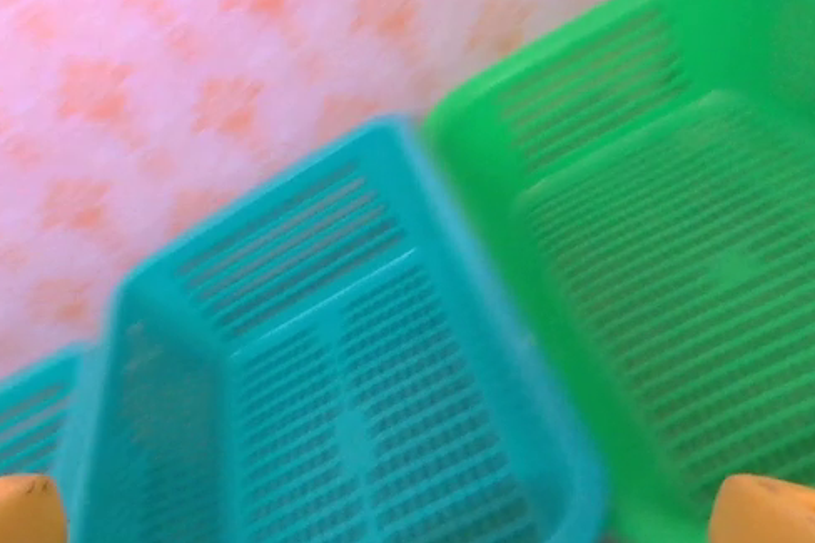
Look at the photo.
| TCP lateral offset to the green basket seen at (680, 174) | Right by 205 mm. |
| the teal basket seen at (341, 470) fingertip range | 332 mm. |
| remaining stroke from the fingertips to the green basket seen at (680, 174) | 363 mm. |
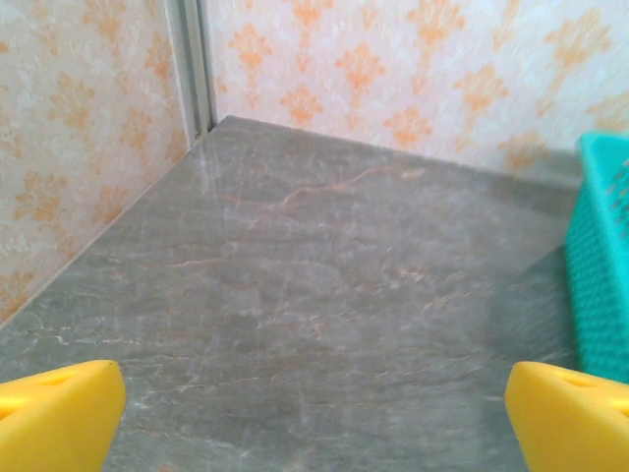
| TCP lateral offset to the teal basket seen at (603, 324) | Right by 191 mm. |
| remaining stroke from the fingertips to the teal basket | 137 mm. |
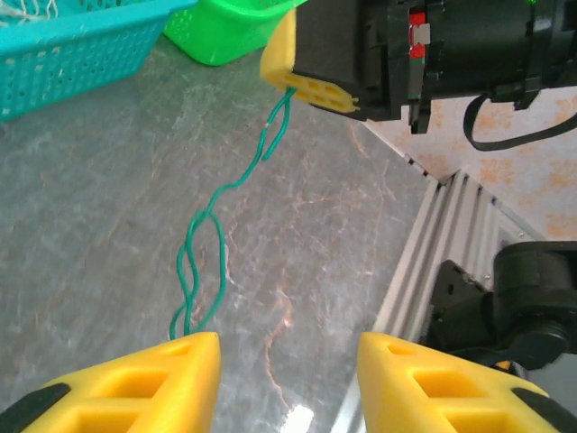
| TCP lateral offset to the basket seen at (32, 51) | Left by 162 mm. |
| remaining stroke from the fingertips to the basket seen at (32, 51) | 172 mm. |
